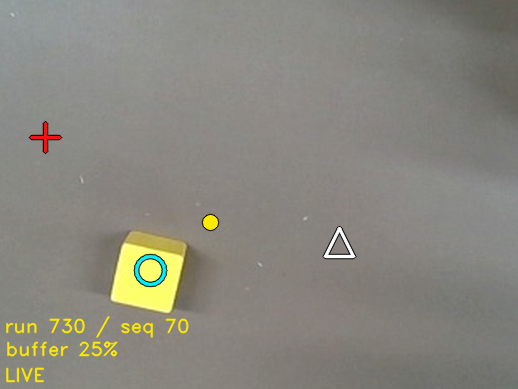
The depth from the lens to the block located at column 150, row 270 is 19.8 inches.
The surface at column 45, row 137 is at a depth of 20.9 inches.
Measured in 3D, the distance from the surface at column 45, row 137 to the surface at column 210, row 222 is 6.1 inches.
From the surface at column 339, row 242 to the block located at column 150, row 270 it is 6.5 inches.
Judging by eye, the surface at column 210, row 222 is 21.5 inches from the camera.
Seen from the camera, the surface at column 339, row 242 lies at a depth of 21.7 inches.
